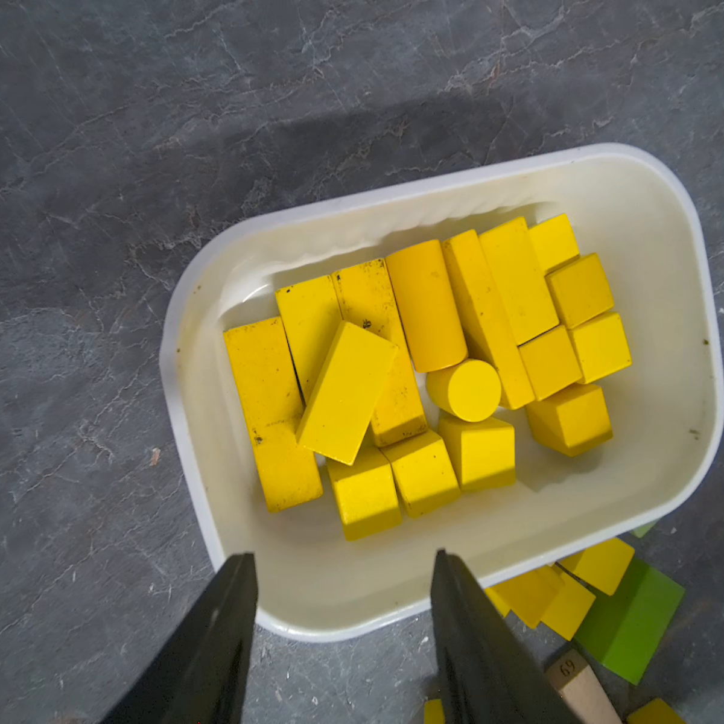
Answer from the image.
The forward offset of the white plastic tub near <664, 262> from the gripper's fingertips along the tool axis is 13.4 cm.
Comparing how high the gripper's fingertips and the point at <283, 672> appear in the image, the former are higher.
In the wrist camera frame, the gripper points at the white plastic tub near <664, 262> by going up.
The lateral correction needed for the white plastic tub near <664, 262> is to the right.
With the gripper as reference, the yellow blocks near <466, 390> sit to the right.
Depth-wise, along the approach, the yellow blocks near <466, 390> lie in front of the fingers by 11.3 cm.
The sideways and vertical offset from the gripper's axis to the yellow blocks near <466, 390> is 6.4 cm right and 2.1 cm down.
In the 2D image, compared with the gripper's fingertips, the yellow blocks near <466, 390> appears higher.
